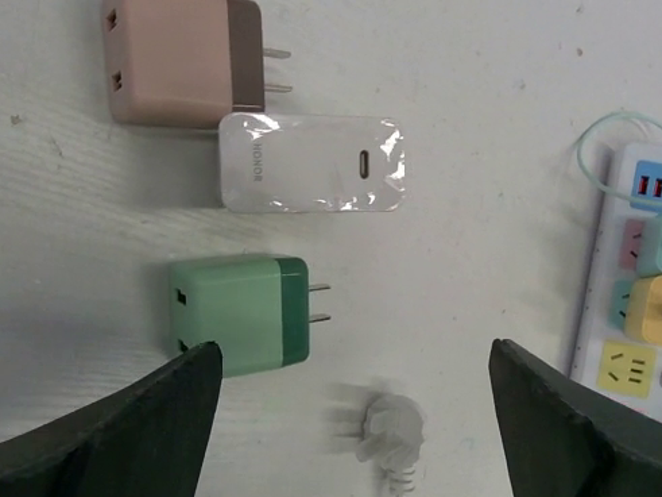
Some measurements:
If a wiper moved leftward across the whole photo, which would it pass later, the green plug @ x=244, y=303 or the long white plastic power strip?
a. the green plug
b. the long white plastic power strip
a
Which image direction, left or right, takes a centred tool away from the yellow plug @ x=649, y=323?
a. left
b. right
a
Would a depth camera at this viewpoint give the green plug @ x=244, y=303 a lesser depth reading than the yellow plug @ x=649, y=323?
a. no
b. yes
b
Which side of the green plug @ x=244, y=303 is the long white plastic power strip on, right or left?
a. right
b. left
a
Taking min over x of the image's centre point and the yellow plug @ x=649, y=323, which would be picked, the object or the centre?
a. the centre
b. the object
a
